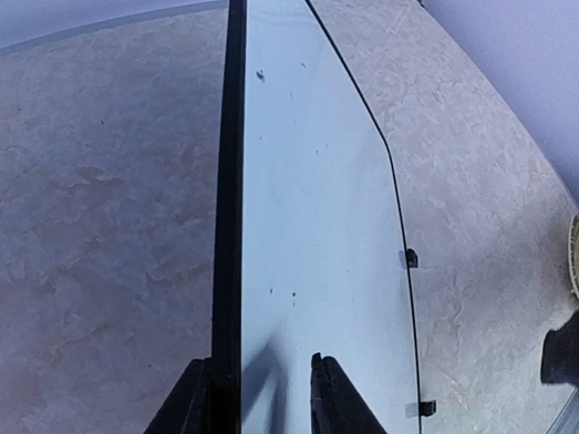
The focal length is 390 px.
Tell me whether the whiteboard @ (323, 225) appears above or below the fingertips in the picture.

The whiteboard @ (323, 225) appears above the fingertips in the picture.

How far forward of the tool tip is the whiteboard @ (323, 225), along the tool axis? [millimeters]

It's 83 mm.

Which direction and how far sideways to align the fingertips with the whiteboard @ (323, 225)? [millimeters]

Roughly 28 mm to the right.

